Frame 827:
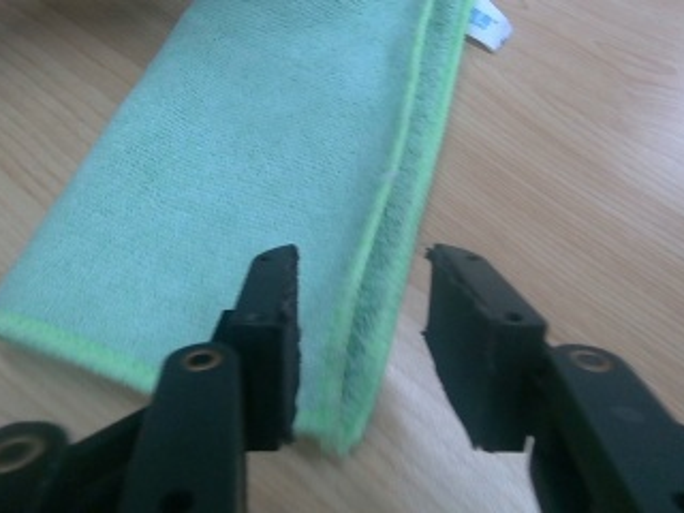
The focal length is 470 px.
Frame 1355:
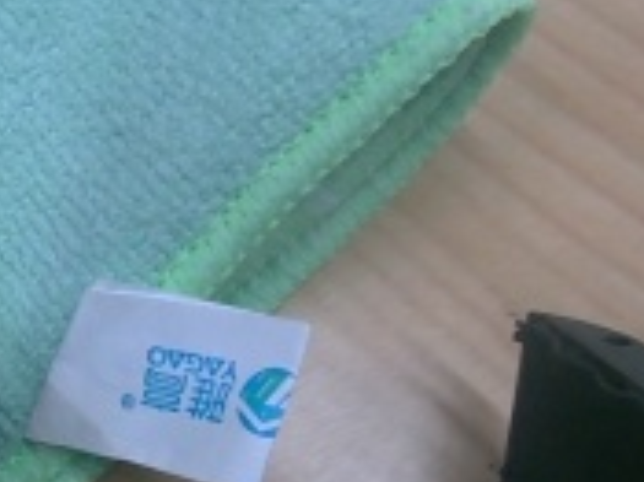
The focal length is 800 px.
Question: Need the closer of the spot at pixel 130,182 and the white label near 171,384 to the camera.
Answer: the white label near 171,384

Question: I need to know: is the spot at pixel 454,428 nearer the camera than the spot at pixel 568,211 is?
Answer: yes

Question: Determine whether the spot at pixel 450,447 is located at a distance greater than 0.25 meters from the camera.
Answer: no

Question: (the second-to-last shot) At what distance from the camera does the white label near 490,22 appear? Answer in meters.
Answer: 0.228 meters

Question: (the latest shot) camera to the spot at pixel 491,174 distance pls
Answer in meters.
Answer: 0.134 meters

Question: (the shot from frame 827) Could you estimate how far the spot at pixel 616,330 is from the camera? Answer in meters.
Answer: 0.158 meters

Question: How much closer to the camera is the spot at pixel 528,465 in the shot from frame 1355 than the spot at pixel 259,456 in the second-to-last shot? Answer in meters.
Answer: 0.041 meters

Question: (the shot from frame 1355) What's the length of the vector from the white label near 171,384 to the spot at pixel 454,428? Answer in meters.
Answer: 0.045 meters

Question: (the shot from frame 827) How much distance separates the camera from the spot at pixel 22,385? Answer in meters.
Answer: 0.142 meters

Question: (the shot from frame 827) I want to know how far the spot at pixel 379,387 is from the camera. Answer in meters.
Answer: 0.147 meters

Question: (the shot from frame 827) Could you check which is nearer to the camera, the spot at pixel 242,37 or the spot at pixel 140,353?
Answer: the spot at pixel 140,353

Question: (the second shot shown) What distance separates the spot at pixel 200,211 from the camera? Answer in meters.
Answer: 0.104 meters

